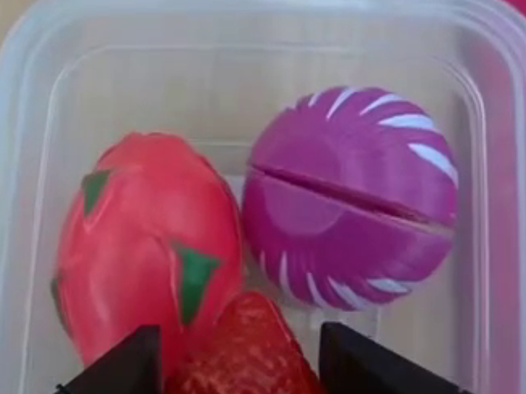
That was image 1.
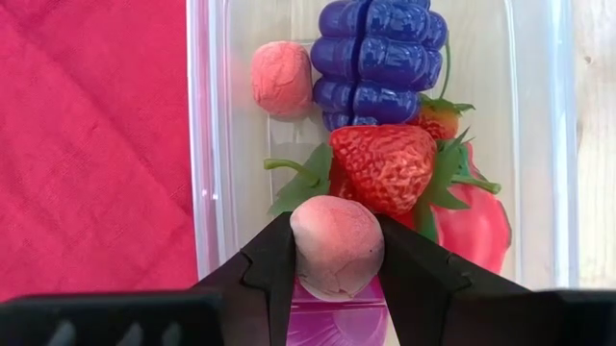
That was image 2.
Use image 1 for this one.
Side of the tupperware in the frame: left.
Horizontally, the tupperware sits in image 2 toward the right.
